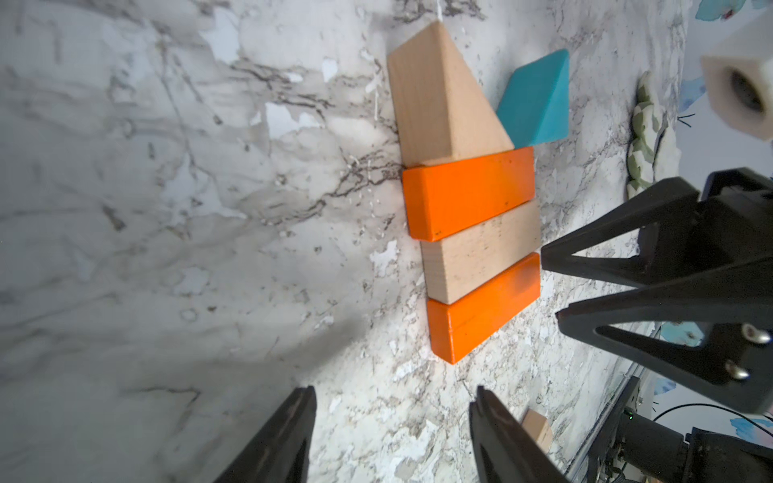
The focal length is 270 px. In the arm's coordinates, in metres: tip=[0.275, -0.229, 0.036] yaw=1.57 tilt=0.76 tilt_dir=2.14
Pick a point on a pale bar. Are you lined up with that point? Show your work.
Pale bar: at (482, 254)
Spot straight below the gripper: (355, 371)
Gap right in the picture ≈ 0.061 m
Gap up in the picture ≈ 0.043 m
Picture right, in the arm's axes = (cos(yaw), sin(yaw)) = (cos(1.57), sin(1.57)) = (0.001, 1.000)
Picture up, in the arm's axes = (-sin(yaw), cos(yaw)) = (-1.000, 0.001)
Move = gap right · picture right + gap up · picture up = 0.061 · (0.001, 1.000) + 0.043 · (-1.000, 0.001) = (-0.043, 0.061) m
Goal = tip + move = (0.275, -0.229) + (-0.043, 0.061) = (0.232, -0.168) m
Distance to move = √((-0.043)² + 0.061²) = 0.075 m
Lined up (within 0.02 m)? 0.075 ≥ 0.02, so no
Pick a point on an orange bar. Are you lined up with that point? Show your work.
Orange bar: at (468, 192)
Spot straight below the gripper: (355, 371)
Gap right in the picture ≈ 0.045 m
Gap up in the picture ≈ 0.070 m
Picture right, in the arm's axes = (cos(yaw), sin(yaw)) = (cos(1.57), sin(1.57)) = (0.001, 1.000)
Picture up, in the arm's axes = (-sin(yaw), cos(yaw)) = (-1.000, 0.001)
Move = gap right · picture right + gap up · picture up = 0.045 · (0.001, 1.000) + 0.070 · (-1.000, 0.001) = (-0.070, 0.045) m
Goal = tip + move = (0.275, -0.229) + (-0.070, 0.045) = (0.205, -0.184) m
Distance to move = √((-0.070)² + 0.045²) = 0.083 m
Lined up (within 0.02 m)? 0.083 ≥ 0.02, so no
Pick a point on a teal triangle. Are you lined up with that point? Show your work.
Teal triangle: at (538, 99)
Spot straight below the gripper: (355, 371)
Gap right in the picture ≈ 0.090 m
Gap up in the picture ≈ 0.114 m
Picture right, in the arm's axes = (cos(yaw), sin(yaw)) = (cos(1.57), sin(1.57)) = (0.001, 1.000)
Picture up, in the arm's axes = (-sin(yaw), cos(yaw)) = (-1.000, 0.001)
Move = gap right · picture right + gap up · picture up = 0.090 · (0.001, 1.000) + 0.114 · (-1.000, 0.001) = (-0.114, 0.090) m
Goal = tip + move = (0.275, -0.229) + (-0.114, 0.090) = (0.161, -0.139) m
Distance to move = √((-0.114)² + 0.090²) = 0.145 m
Lined up (within 0.02 m)? 0.145 ≥ 0.02, so no
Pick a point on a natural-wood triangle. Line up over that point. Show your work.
Natural-wood triangle: at (439, 95)
Spot straight below the gripper: (355, 371)
Gap right in the picture ≈ 0.019 m
Gap up in the picture ≈ 0.099 m
Picture right, in the arm's axes = (cos(yaw), sin(yaw)) = (cos(1.57), sin(1.57)) = (0.001, 1.000)
Picture up, in the arm's axes = (-sin(yaw), cos(yaw)) = (-1.000, 0.001)
Move = gap right · picture right + gap up · picture up = 0.019 · (0.001, 1.000) + 0.099 · (-1.000, 0.001) = (-0.099, 0.019) m
Goal = tip + move = (0.275, -0.229) + (-0.099, 0.019) = (0.176, -0.210) m
Distance to move = √((-0.099)² + 0.019²) = 0.101 m
Lined up already (within 0.02 m)? 0.101 ≥ 0.02, so no
